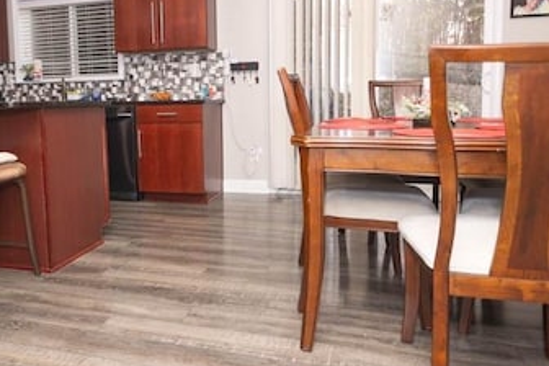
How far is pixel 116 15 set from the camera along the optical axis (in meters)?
4.07

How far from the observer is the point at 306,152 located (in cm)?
161

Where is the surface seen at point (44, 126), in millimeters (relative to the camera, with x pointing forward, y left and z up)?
(2210, 1164, 285)

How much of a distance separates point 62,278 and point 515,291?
194 centimetres

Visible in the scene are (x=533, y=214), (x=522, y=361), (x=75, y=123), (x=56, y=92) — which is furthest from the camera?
(x=56, y=92)

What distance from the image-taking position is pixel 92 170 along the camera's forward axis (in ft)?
8.83

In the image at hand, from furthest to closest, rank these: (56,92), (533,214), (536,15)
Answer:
(56,92) > (536,15) > (533,214)

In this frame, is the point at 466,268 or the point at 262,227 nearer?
the point at 466,268

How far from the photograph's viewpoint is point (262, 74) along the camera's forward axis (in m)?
4.30

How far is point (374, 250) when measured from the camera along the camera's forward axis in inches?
108

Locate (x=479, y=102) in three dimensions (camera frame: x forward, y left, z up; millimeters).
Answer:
(4133, -1664, 692)

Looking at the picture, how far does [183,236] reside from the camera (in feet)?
10.0

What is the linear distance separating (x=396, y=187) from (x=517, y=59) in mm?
1079

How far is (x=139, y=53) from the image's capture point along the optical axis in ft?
14.1

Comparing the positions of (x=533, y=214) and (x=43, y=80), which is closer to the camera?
(x=533, y=214)

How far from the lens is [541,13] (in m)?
3.88

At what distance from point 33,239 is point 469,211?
1987 mm

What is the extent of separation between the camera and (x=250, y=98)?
4.37m

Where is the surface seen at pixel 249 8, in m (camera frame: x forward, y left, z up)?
(4.22, 0.25, 1.62)

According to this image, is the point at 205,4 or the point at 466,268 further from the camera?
the point at 205,4

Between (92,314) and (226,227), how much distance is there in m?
1.43

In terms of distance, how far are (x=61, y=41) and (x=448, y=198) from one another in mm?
4688

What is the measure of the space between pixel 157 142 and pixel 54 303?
7.08ft
